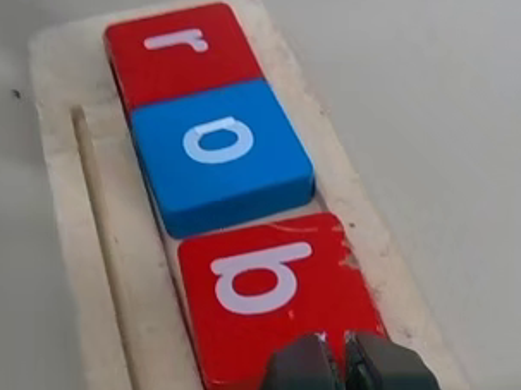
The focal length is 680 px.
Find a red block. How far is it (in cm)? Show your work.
Position in the image: (274, 282)
Opposite edges: (192, 326), (363, 283)
Apparent size = sqrt((363 - 192)^2 + (326 - 283)^2) = 176 px
Real size ≈ 3.0 cm
Distance from the camera = focal length * real size / apparent size = 680 * 3.0 / 176 = 11.6 cm
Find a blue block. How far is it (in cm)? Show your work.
Position in the image: (226, 158)
Opposite edges: (146, 176), (296, 137)
Apparent size = sqrt((296 - 146)^2 + (176 - 137)^2) = 155 px
Real size ≈ 3.1 cm
Distance from the camera = focal length * real size / apparent size = 680 * 3.1 / 155 = 13.6 cm
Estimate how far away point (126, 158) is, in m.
0.143
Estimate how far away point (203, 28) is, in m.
0.161
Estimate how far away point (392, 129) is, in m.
0.151
